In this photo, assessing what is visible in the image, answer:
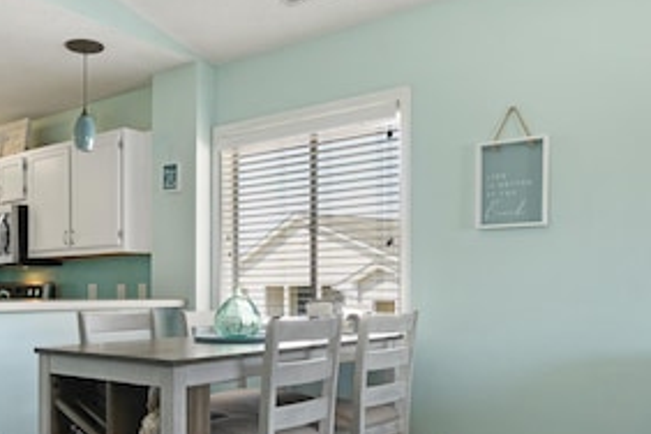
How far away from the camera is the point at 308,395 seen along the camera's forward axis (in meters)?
3.34

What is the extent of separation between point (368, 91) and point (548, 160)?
3.15 ft

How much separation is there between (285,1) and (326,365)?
1876 mm

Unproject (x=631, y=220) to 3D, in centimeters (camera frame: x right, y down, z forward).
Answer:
(116, 3, 289)

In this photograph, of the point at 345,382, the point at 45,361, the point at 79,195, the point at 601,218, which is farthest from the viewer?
the point at 79,195

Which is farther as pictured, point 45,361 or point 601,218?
point 601,218

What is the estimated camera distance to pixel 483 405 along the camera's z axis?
313 centimetres

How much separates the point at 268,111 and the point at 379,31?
75 cm

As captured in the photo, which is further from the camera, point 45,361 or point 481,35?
point 481,35

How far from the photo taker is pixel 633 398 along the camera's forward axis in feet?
9.22

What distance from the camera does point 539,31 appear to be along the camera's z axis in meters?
3.17

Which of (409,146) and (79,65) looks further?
(79,65)

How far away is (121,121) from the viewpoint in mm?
4754

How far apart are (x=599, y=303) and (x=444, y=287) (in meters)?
0.66

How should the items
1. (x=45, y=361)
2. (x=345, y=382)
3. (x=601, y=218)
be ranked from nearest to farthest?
(x=45, y=361) → (x=601, y=218) → (x=345, y=382)

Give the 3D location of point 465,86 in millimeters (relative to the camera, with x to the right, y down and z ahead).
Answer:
(604, -565, 3327)

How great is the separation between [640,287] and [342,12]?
1.83m

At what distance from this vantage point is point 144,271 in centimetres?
458

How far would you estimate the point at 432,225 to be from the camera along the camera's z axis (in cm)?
335

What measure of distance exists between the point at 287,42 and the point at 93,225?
1643 mm

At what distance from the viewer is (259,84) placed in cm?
403

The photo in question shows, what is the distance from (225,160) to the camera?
4144mm

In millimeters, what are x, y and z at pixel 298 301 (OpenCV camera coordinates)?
(-153, 462, 3796)
